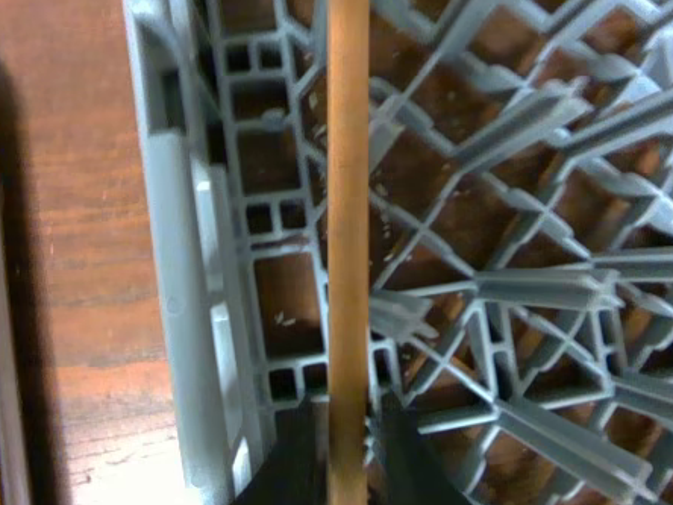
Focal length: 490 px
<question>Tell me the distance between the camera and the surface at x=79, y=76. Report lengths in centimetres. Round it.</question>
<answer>21</answer>
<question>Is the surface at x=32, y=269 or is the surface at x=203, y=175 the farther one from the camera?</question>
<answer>surface at x=32, y=269</answer>
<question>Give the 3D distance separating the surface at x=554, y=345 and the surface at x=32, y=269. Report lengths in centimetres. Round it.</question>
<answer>22</answer>
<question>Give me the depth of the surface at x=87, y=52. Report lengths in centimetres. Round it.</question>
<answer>21</answer>
